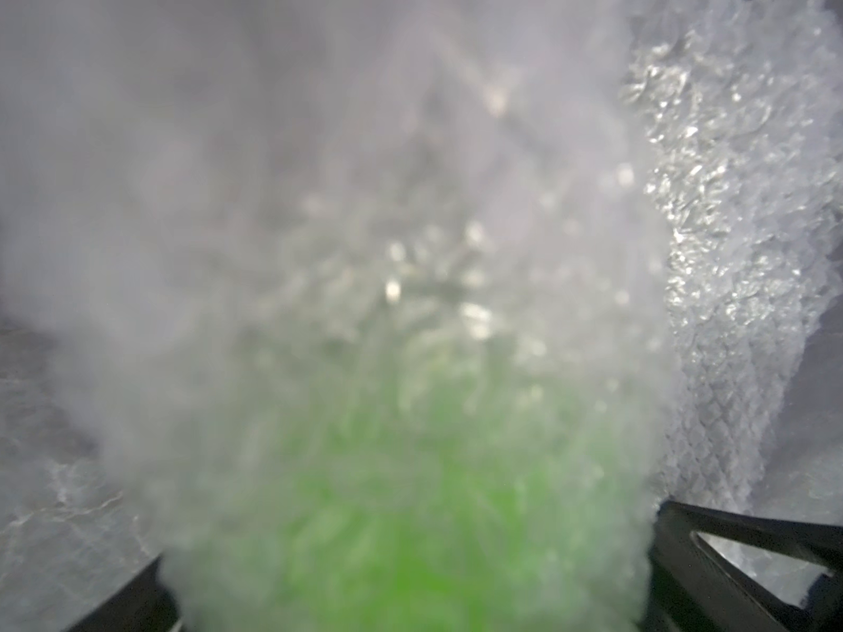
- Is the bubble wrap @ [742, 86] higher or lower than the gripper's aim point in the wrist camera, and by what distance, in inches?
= up by 3.8
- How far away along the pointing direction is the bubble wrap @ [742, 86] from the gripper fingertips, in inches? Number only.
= 3.0
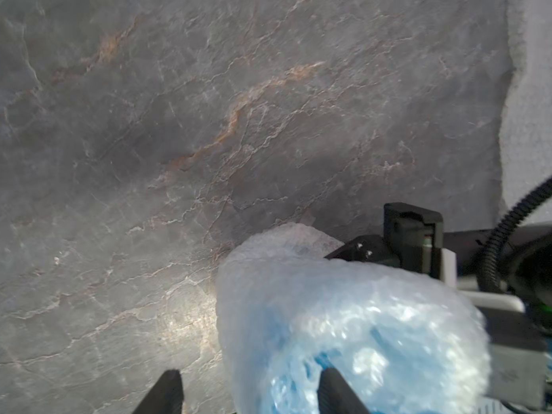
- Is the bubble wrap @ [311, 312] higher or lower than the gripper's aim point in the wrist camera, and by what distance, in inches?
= up by 0.8
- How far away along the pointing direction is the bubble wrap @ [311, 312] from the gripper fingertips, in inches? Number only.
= 0.5
